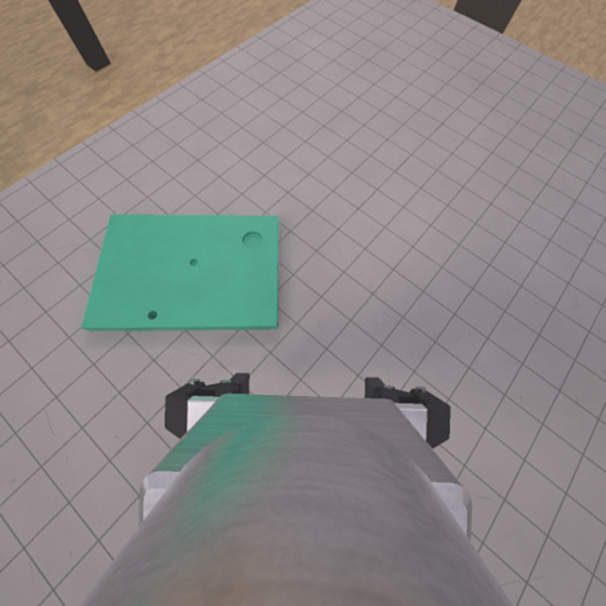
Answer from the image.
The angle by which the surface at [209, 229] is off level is 0°.
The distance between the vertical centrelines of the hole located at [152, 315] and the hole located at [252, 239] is 9 cm.
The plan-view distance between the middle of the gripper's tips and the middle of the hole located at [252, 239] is 11 cm.
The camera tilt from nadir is 21°.
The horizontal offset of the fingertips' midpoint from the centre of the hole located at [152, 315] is 11 cm.
